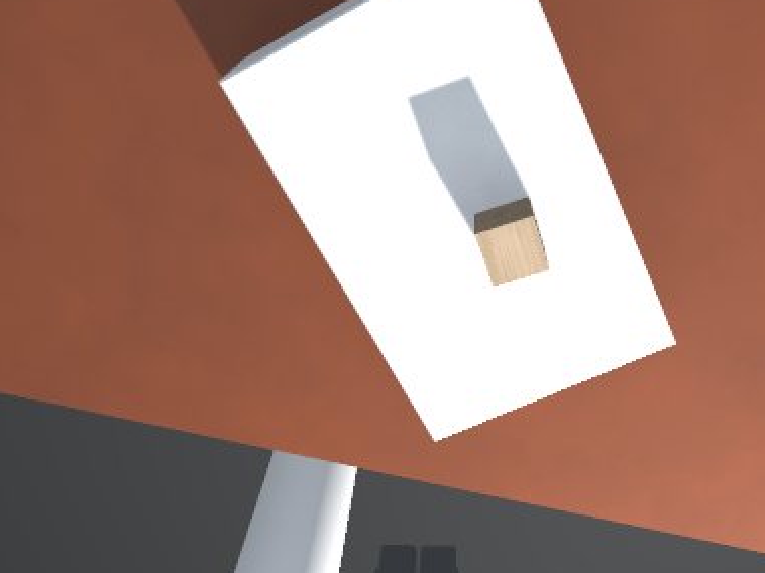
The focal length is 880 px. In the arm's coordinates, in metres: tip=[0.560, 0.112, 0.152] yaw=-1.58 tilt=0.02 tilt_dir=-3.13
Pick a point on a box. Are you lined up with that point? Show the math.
Box: at (443, 150)
Spot straight below the gripper: (442, 186)
Error right in the picture ≈ 0.000 m
Error up in the picture ≈ 0.014 m
Picture right, in the arm's axes = (cos(yaw), sin(yaw)) = (cos(-1.58), sin(-1.58)) = (-0.009, -1.000)
Picture up, in the arm's axes = (-sin(yaw), cos(yaw)) = (1.000, -0.009)
Move = error right × picture right + error up × picture up = 0.000 × (-0.009, -1.000) + 0.014 × (1.000, -0.009) = (0.014, 0.000) m
New position = tip + move = (0.560, 0.112) + (0.014, 0.000) = (0.574, 0.112) m
Length of the move = √(0.014² + 0.000²) = 0.014 m
Lined up (within 0.02 m)? 0.014 < 0.02, so yes
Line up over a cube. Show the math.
Cube: at (511, 243)
Spot straight below the gripper: (442, 186)
Error right in the picture ≈ 0.026 m
Error up in the picture ≈ -0.015 m
Picture right, in the arm's axes = (cos(yaw), sin(yaw)) = (cos(-1.58), sin(-1.58)) = (-0.009, -1.000)
Picture up, in the arm's axes = (-sin(yaw), cos(yaw)) = (1.000, -0.009)
Move = error right × picture right + error up × picture up = 0.026 × (-0.009, -1.000) + (-0.015) × (1.000, -0.009) = (-0.015, -0.026) m
New position = tip + move = (0.560, 0.112) + (-0.015, -0.026) = (0.545, 0.086) m
Length of the move = √((-0.015)² + (-0.026)²) = 0.030 m
Lined up before moving (within 0.02 m)? 0.030 ≥ 0.02, so no
